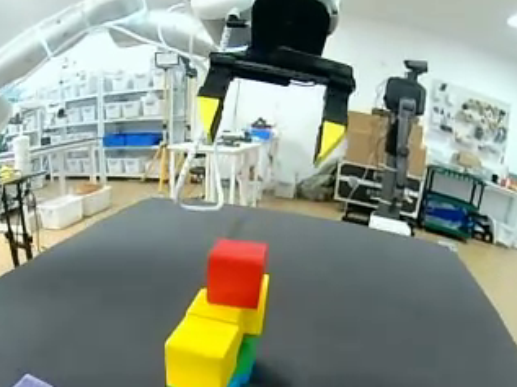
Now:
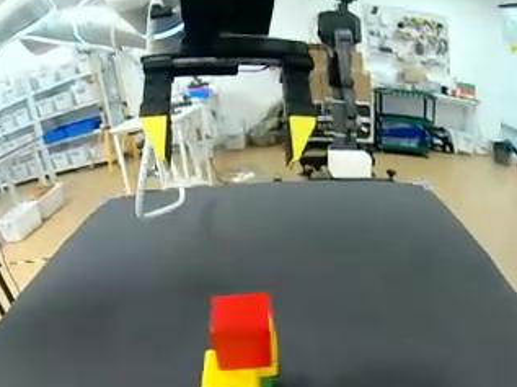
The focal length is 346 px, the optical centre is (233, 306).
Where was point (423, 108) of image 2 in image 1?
[471, 193]
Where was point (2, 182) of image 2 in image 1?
[54, 171]
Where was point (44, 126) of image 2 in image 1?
[107, 128]
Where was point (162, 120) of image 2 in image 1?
[214, 102]
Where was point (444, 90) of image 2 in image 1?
[494, 178]
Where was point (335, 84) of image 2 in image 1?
[390, 150]
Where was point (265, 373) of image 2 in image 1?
[250, 322]
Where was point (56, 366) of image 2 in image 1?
[58, 308]
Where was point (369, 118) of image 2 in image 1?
[417, 193]
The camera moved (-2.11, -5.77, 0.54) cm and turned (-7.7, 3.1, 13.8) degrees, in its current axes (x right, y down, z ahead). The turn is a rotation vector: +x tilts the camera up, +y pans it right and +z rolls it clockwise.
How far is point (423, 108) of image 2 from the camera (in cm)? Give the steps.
Same point in image 1: (471, 193)
Lens distortion: too large to triangulate
Estimated depth ≈ 316.2 cm
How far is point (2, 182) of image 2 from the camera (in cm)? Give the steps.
Same point in image 1: (54, 171)
Lens distortion: too large to triangulate
Estimated depth ≈ 404.5 cm
